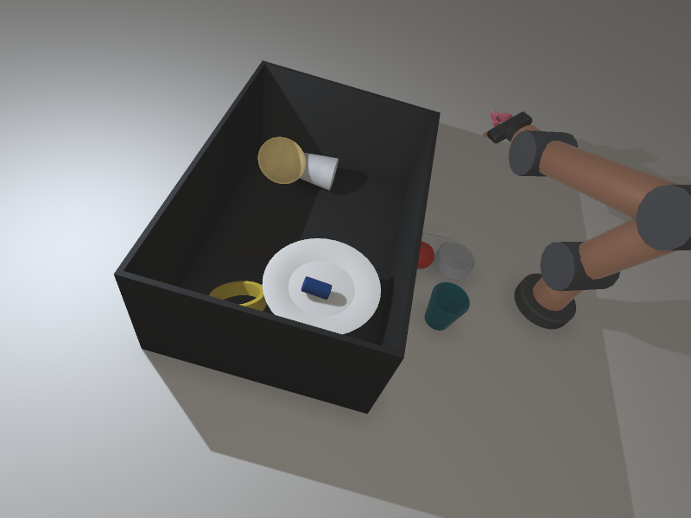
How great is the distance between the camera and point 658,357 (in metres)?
0.962

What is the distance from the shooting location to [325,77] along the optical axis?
1387 mm

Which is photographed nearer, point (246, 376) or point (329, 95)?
point (246, 376)

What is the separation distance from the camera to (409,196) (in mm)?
1021

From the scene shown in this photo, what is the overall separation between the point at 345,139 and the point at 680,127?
4.327ft

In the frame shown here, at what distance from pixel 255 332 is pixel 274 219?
16.01 inches

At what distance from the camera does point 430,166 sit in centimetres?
86.1

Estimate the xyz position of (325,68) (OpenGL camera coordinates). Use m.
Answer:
(-0.063, 0.595, -1.417)

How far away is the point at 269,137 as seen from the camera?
1.119 meters

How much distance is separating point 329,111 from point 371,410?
2.130 ft

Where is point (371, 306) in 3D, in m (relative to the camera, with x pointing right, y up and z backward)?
(0.045, -0.081, -0.780)

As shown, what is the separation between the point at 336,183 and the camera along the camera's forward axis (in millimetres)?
1104

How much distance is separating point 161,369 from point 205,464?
17.5 centimetres

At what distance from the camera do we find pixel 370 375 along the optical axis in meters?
0.662

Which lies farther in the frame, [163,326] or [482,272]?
[482,272]

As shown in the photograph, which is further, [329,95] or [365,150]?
[365,150]

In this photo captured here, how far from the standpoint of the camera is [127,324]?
792mm
